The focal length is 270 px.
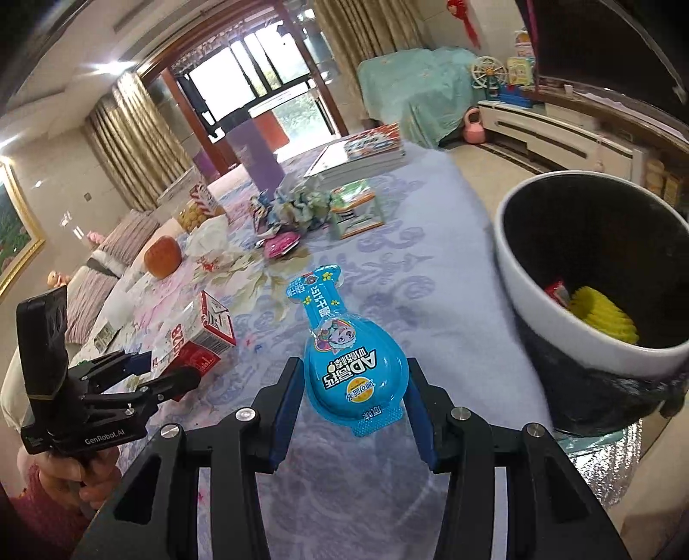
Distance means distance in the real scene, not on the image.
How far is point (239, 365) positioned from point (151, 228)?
8.163 ft

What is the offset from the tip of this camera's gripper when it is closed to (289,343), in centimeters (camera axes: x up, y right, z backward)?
(0.1, -4.4, -5.4)

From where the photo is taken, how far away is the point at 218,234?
0.936 feet

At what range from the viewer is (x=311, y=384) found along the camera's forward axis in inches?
4.12

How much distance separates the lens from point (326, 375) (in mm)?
99

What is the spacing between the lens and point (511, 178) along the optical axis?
101.0 centimetres

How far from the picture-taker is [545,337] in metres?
0.107

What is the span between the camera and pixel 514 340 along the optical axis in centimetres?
11.8

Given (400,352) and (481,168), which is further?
(481,168)

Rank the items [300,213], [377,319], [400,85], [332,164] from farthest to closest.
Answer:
[400,85] > [332,164] > [300,213] > [377,319]

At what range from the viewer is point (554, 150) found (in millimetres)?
793

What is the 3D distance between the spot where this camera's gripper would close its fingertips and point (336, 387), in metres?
0.034

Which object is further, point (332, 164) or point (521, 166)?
point (521, 166)

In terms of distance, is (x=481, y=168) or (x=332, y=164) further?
(x=481, y=168)

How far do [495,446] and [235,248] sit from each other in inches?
14.04

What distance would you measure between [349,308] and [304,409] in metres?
0.074

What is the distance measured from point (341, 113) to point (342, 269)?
2.560m

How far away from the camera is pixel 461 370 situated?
0.122m

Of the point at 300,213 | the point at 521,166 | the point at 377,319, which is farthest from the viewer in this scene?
the point at 521,166

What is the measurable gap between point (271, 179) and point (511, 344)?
0.441 metres

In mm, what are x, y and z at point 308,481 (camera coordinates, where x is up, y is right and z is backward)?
(-99, -22, -113)

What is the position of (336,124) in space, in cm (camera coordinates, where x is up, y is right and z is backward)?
(165.1, -12.2, -219.2)

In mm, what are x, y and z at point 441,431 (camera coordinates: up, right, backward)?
(-42, 28, -69)

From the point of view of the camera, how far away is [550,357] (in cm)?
10.4

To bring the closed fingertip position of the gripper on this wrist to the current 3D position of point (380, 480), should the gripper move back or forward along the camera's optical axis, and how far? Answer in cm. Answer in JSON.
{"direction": "back", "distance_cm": 2.8}

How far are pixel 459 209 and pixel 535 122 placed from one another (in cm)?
124.0

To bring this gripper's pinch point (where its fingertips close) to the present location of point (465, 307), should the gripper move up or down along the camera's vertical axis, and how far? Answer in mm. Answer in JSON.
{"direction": "up", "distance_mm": 29}
